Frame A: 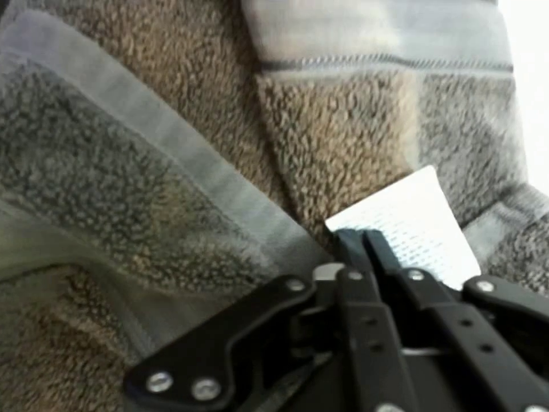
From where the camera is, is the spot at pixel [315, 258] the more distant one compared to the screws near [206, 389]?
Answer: Yes
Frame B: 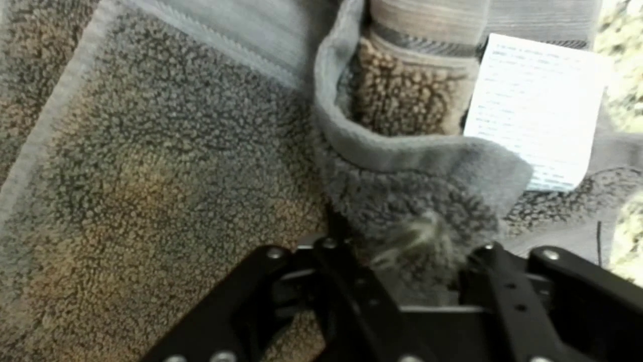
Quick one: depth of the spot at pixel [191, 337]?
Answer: 8.4cm
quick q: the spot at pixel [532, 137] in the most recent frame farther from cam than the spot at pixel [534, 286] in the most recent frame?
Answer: Yes
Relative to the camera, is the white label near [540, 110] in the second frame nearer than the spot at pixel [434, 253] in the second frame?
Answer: No
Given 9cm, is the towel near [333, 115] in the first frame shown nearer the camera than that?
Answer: No
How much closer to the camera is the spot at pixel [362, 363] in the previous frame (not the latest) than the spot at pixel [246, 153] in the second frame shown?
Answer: 8.8cm
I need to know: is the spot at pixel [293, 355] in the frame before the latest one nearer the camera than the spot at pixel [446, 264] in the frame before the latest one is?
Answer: Yes
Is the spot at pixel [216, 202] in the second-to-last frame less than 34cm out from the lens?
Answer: Yes
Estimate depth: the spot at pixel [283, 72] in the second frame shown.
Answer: 16.4cm
